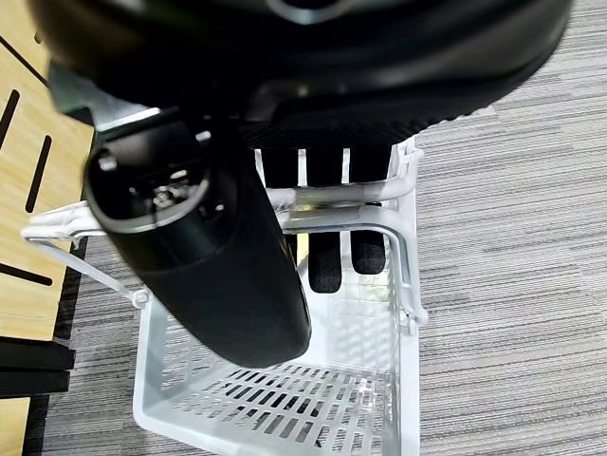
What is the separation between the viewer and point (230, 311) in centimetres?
7.0

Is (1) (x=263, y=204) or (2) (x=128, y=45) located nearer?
(2) (x=128, y=45)

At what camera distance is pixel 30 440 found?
0.580m

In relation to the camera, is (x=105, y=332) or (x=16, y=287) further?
(x=105, y=332)

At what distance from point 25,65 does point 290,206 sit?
86.4cm

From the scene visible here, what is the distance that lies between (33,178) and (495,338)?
984 mm

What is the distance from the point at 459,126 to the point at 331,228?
2.714 ft

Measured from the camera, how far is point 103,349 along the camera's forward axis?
0.643 meters

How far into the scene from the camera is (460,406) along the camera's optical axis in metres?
0.520

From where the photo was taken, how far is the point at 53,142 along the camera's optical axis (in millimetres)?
650

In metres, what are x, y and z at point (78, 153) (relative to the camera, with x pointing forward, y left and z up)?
(0.721, 0.567, 0.211)

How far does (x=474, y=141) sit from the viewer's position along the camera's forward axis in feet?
2.417

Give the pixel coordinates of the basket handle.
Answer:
[333,197]

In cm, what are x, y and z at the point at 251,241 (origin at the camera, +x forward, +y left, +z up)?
(6.3, 1.1, -0.1)

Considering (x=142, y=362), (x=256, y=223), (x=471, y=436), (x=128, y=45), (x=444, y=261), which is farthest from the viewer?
(x=444, y=261)

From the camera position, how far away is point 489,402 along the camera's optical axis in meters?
0.516

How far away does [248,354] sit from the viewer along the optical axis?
0.282ft

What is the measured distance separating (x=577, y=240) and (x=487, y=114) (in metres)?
0.382
